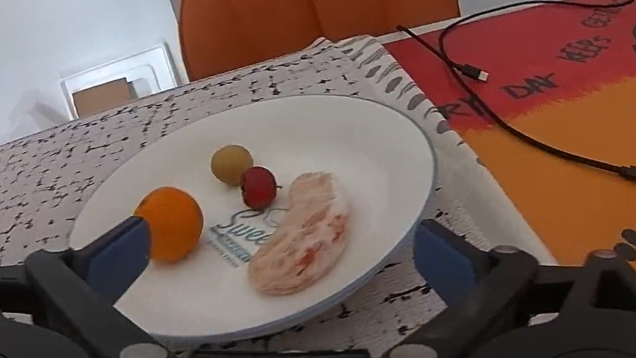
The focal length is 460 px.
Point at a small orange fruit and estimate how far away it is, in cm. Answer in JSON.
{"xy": [175, 219], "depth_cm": 23.7}
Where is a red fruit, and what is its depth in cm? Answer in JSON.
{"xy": [258, 183], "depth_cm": 26.7}
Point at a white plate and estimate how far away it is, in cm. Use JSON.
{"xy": [199, 299], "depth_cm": 21.6}
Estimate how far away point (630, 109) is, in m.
0.264
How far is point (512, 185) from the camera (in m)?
0.242
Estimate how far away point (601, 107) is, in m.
0.279
